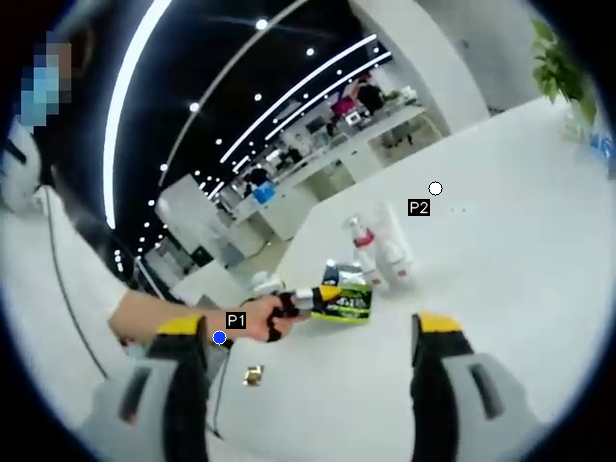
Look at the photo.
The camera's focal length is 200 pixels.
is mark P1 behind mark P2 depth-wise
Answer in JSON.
{"estimate": false}
